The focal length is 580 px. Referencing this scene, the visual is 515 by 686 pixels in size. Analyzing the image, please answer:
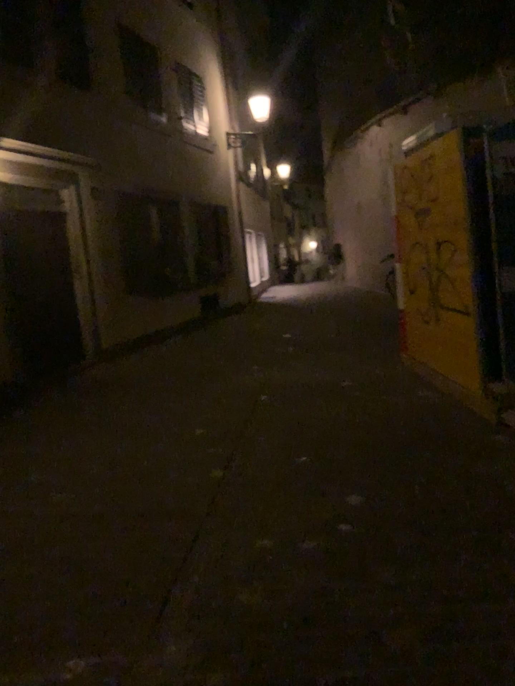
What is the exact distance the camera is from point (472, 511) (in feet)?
9.85

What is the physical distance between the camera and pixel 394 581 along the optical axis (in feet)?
8.20

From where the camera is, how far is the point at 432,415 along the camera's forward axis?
4.65 m

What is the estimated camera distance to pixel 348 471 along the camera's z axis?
3.77m

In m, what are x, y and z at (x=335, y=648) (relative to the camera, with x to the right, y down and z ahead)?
(0.29, 1.15, 2.13)

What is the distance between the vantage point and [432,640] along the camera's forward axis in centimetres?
211

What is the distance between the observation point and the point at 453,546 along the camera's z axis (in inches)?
106

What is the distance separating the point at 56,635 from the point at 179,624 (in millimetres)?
518

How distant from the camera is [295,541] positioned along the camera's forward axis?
9.69 feet

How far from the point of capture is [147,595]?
104 inches

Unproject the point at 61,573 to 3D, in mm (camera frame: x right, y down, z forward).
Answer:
(-970, 1187, 2879)

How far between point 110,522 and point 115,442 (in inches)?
58.6

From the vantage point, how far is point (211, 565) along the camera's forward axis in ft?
9.27

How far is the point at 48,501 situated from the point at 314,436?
6.56 feet

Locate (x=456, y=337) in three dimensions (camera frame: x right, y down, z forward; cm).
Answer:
(170, 2, 491)

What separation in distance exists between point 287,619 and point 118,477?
2046 millimetres

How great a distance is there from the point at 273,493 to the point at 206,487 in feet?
1.56
